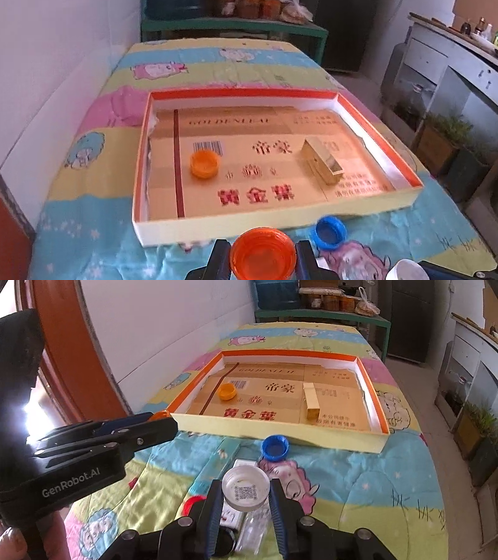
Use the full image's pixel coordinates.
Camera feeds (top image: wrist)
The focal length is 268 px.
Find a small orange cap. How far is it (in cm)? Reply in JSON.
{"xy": [204, 164], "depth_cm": 27.1}
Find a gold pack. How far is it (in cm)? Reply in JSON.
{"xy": [322, 162], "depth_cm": 29.1}
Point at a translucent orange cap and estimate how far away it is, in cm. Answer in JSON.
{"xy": [262, 259], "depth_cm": 12.2}
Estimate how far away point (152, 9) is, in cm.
84.3
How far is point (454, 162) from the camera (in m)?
1.12
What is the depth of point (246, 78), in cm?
48.8
